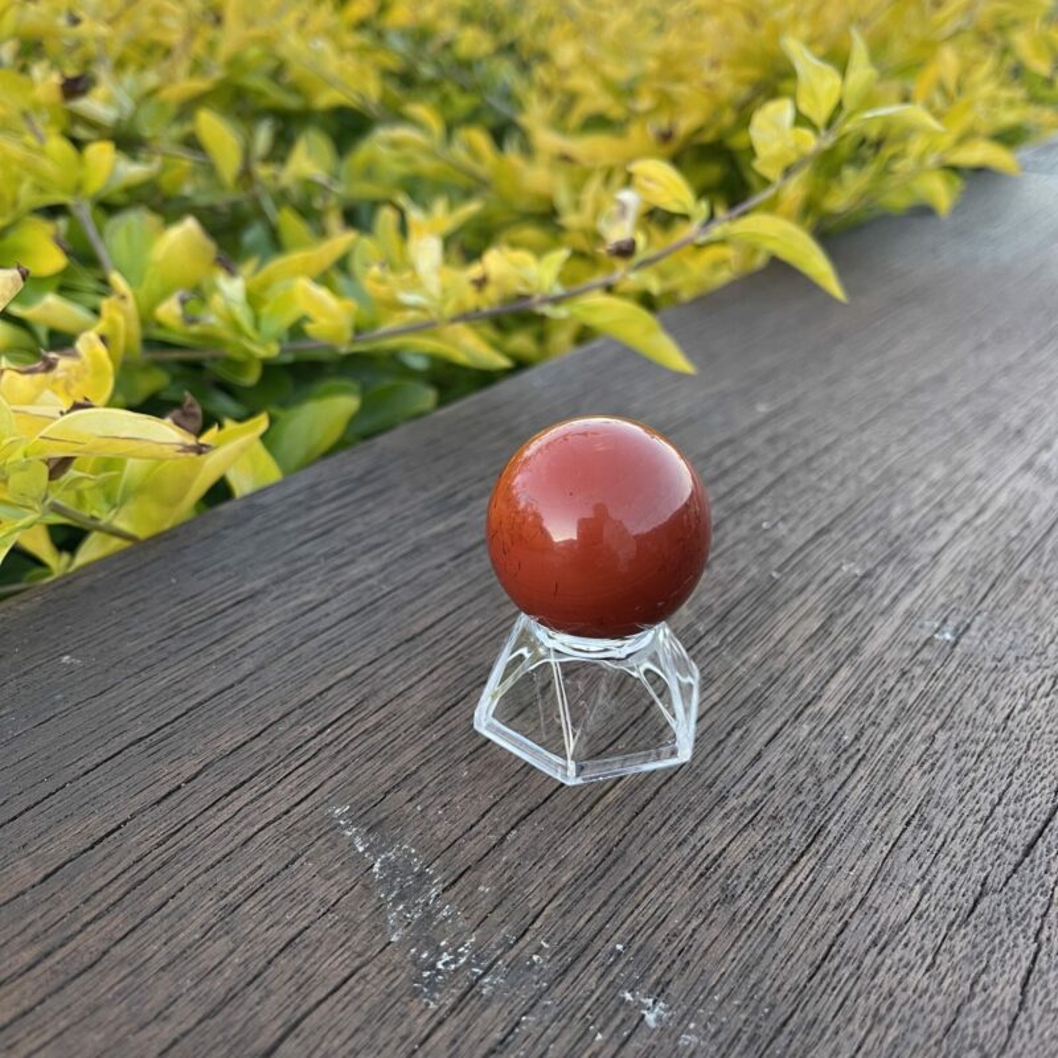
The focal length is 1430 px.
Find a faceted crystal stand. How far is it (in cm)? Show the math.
Location: (590, 701)
Edges: (482, 696), (696, 706)
Apparent size = √((696 − 482)² + (706 − 696)²) = 214 px
Actual size ≈ 4.2 cm
Depth = focal length × actual size ÷ apparent size = 1430 × 4.2 ÷ 214 = 28.1 cm
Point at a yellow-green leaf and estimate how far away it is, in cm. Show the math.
Location: (171, 487)
Edges: (74, 560), (266, 415)
Apparent size = √((266 − 74)² + (560 − 415)²) = 241 px
Actual size ≈ 5.2 cm
Depth = focal length × actual size ÷ apparent size = 1430 × 5.2 ÷ 241 = 30.9 cm
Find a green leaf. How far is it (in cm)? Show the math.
Location: (448, 347)
Edges: (365, 343), (509, 360)
Apparent size = √((509 − 365)² + (360 − 343)²) = 145 px
Actual size ≈ 3.6 cm
Depth = focal length × actual size ÷ apparent size = 1430 × 3.6 ÷ 145 = 35.5 cm
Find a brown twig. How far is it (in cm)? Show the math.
Location: (529, 299)
Edges: (148, 357), (831, 140)
Apparent size = √((831 − 148)² + (357 − 140)²) = 717 px
Actual size ≈ 17.7 cm
Depth = focal length × actual size ÷ apparent size = 1430 × 17.7 ÷ 717 = 35.3 cm
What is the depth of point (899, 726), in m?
0.277
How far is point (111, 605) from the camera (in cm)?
30.0
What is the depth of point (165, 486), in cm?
31.0
